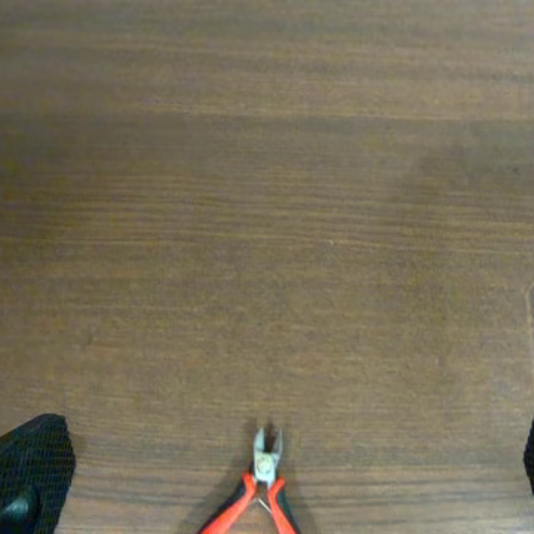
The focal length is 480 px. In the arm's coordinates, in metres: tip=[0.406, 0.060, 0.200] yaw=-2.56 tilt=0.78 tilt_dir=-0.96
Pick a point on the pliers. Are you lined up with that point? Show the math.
Pliers: at (263, 472)
Going straight down, the gripper lands at: (309, 433)
Offset right in the picture ≈ -0.026 m
Offset up in the picture ≈ -0.022 m
Picture right, in the arm's axes = (cos(yaw), sin(yaw)) = (cos(-2.56), sin(-2.56)) = (-0.836, -0.549)
Picture up, in the arm's axes = (-sin(yaw), cos(yaw)) = (0.549, -0.836)
Move = offset right × picture right + offset up × picture up = -0.026 × (-0.836, -0.549) + (-0.022) × (0.549, -0.836) = (0.010, 0.033) m
Goal = tip + move = (0.406, 0.060) + (0.010, 0.033) = (0.416, 0.093) m
Length of the move = √(0.010² + 0.033²) = 0.034 m
Lined up (within 0.02 m)? 0.034 ≥ 0.02, so no
